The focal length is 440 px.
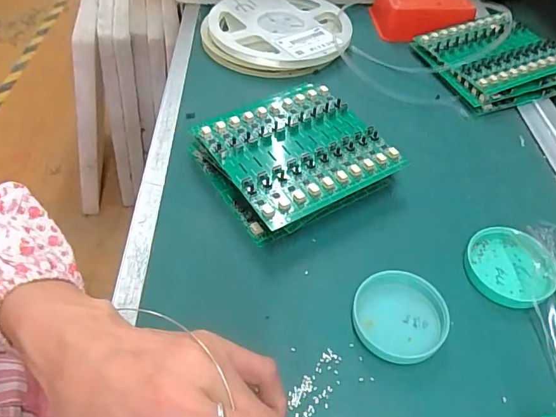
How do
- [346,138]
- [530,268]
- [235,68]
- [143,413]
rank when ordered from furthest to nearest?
[235,68], [346,138], [530,268], [143,413]

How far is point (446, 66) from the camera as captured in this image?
1.633 feet

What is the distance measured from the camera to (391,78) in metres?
0.503

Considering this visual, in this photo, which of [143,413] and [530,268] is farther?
[530,268]

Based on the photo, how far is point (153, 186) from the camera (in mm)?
393

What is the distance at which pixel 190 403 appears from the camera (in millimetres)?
198

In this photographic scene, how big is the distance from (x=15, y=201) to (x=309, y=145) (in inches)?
8.78

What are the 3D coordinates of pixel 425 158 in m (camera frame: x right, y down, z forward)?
(0.145, -0.049, 0.426)

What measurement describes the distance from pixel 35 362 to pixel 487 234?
32.3 cm

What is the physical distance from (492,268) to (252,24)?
0.396 metres

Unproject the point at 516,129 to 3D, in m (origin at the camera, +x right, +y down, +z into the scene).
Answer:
(0.254, -0.084, 0.456)

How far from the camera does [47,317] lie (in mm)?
250

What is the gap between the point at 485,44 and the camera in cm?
51.5

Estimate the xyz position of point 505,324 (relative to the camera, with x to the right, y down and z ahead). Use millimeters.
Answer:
(162, 83, 308)

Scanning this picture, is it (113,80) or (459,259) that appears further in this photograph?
(113,80)

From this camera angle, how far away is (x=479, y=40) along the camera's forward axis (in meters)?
0.520

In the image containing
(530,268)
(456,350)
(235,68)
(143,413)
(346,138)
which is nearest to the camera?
(143,413)

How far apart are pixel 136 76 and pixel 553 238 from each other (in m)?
0.961

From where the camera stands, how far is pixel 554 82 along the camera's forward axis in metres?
0.483

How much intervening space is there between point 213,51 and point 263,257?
29.2 cm

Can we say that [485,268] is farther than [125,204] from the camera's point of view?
No

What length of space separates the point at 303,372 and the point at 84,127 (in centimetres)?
98.6

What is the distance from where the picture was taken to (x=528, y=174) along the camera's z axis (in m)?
0.409
